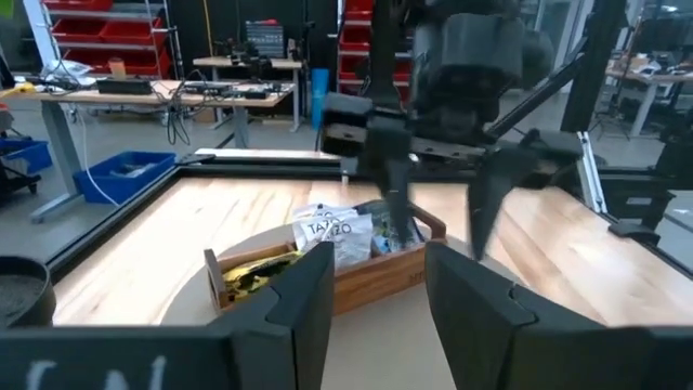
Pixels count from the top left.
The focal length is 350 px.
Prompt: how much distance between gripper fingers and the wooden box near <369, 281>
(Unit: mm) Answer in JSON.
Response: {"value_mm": 246}

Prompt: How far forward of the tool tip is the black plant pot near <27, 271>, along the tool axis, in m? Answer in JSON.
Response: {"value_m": 0.123}

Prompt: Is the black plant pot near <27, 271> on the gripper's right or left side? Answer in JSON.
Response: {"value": "left"}

